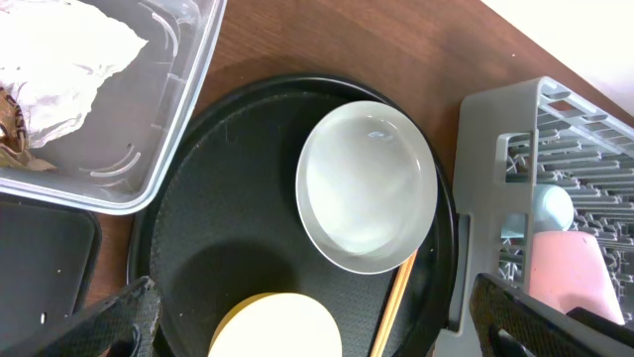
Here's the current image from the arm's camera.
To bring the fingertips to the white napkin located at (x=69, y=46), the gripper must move seventeen centimetres left, six centimetres up and seventeen centimetres forward.
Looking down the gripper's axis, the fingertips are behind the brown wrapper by twelve centimetres.
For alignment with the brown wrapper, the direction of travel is left.
